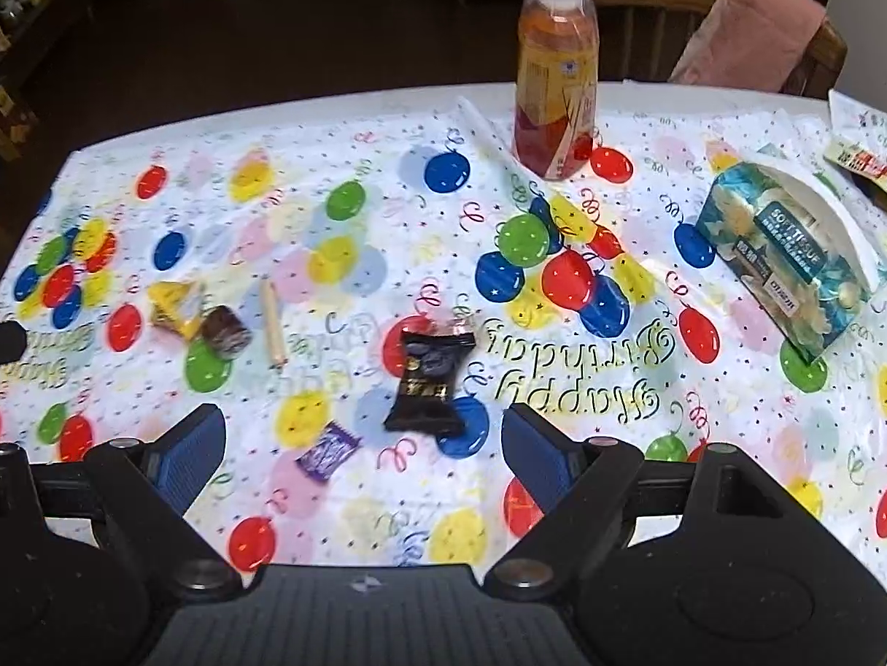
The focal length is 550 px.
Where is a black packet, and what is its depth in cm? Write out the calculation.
Location: (432, 364)
Opposite edges: (423, 433), (436, 335)
Apparent size = √((436 - 423)² + (433 - 335)²) = 99 px
True size ≈ 6.9 cm
Distance from the camera = focal length · true size / apparent size = 550 · 6.9 / 99 = 38.3 cm
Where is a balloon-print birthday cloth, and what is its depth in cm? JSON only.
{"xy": [610, 318], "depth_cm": 38.3}
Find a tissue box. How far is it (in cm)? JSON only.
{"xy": [769, 239], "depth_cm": 32.0}
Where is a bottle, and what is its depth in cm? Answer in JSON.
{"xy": [558, 17], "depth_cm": 34.5}
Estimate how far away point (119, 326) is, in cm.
47.4
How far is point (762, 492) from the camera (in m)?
0.066
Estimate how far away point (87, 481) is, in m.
0.077
